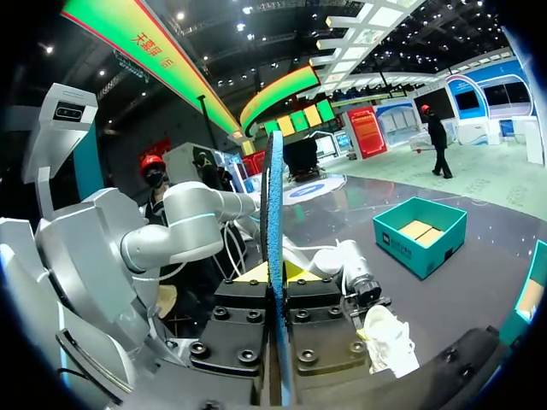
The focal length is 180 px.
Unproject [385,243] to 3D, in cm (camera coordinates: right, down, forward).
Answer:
(48.5, 21.1, 68.6)

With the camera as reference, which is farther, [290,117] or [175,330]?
[290,117]

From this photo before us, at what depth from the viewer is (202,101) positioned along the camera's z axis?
19.489 ft

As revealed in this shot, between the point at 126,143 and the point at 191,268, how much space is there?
7404 mm

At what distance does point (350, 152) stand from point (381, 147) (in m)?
1.550

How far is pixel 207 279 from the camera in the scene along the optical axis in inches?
55.66

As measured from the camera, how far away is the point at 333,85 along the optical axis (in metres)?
7.582

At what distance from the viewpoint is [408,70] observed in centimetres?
587.4

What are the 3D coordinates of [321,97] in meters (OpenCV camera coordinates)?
(2.259, -5.019, 8.035)

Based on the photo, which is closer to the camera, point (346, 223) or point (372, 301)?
point (372, 301)

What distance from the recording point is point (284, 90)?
6830 mm

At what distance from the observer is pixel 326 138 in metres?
8.013

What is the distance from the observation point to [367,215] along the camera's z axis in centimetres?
300.4

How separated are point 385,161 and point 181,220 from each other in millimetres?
7258

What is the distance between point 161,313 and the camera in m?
1.320

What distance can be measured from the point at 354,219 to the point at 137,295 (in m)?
3.293

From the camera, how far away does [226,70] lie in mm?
5602

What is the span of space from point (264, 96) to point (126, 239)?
7926 millimetres

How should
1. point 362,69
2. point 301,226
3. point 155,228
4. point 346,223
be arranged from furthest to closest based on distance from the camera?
point 362,69, point 301,226, point 346,223, point 155,228

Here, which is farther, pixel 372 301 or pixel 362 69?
pixel 362 69

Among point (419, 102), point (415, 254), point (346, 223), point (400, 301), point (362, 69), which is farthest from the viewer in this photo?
point (362, 69)

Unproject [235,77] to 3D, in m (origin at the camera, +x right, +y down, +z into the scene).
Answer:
(-1.718, -4.910, 6.148)

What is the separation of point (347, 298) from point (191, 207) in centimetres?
54.2
